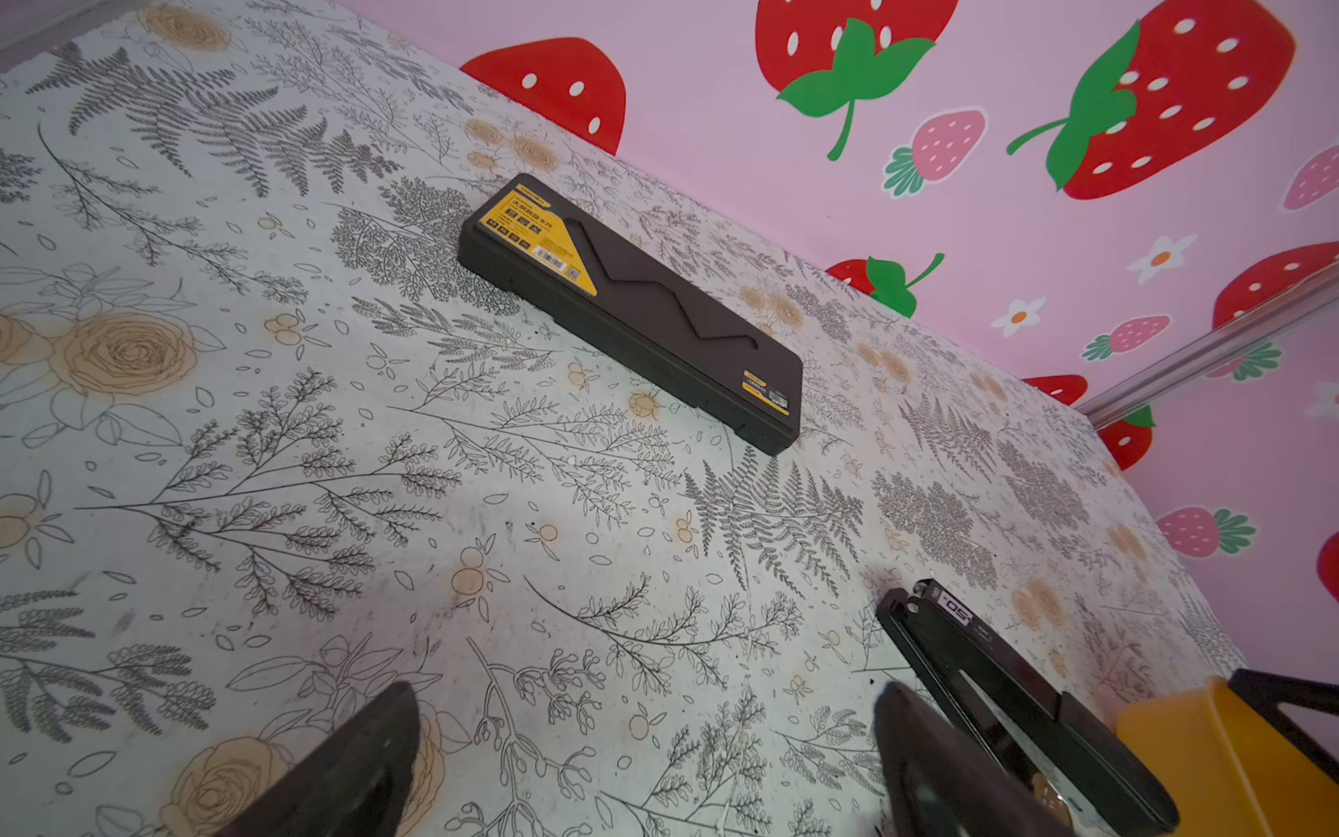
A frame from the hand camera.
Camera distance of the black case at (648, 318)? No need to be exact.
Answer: The depth is 31 centimeters.
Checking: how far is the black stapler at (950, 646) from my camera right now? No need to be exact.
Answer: It's 28 centimeters away.
